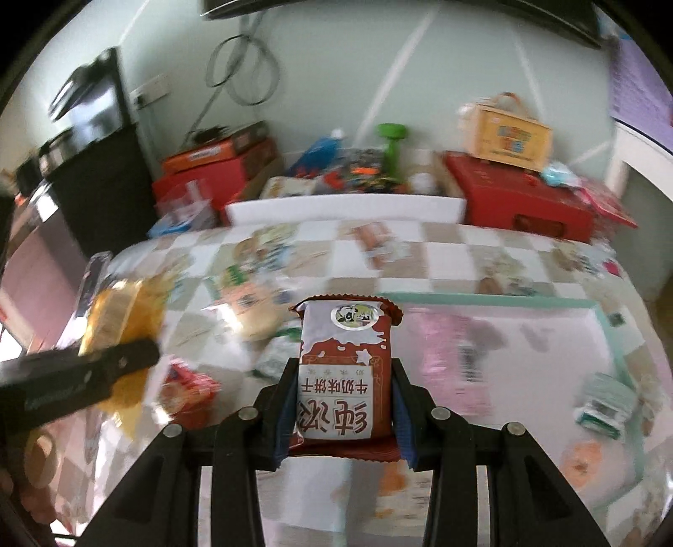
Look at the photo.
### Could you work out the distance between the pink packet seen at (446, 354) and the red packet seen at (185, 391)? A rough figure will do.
0.21 meters

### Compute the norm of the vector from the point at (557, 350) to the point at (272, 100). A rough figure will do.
0.76 meters

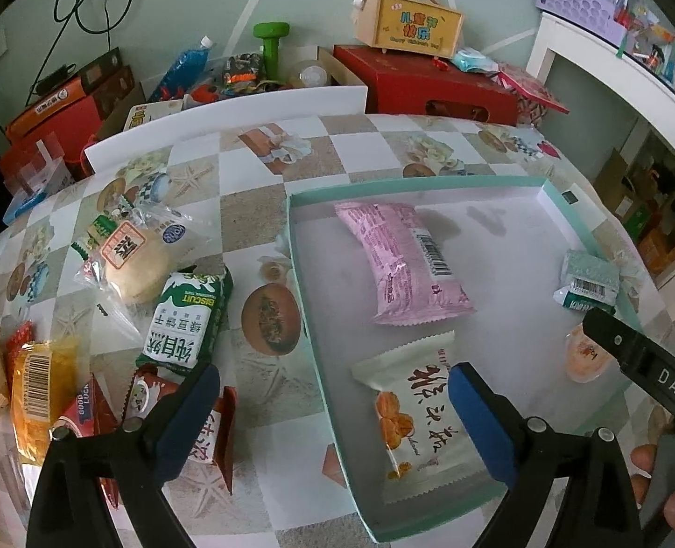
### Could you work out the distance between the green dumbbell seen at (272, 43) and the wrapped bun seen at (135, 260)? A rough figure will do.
0.52 meters

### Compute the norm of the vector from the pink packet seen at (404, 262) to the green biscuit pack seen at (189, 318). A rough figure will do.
0.13 meters

